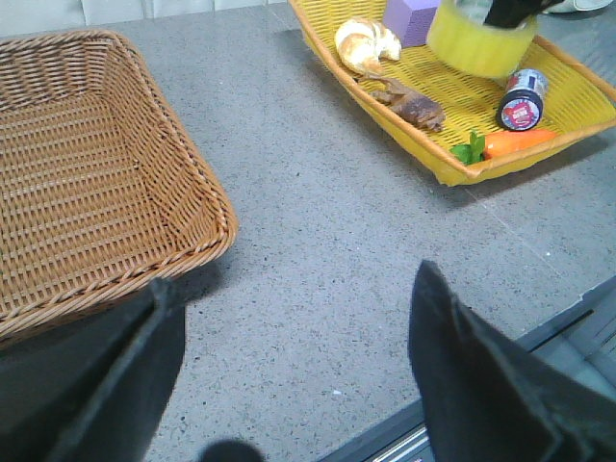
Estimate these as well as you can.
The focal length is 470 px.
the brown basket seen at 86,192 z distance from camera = 16.4 inches
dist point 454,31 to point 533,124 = 5.8 inches
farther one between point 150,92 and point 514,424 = point 150,92
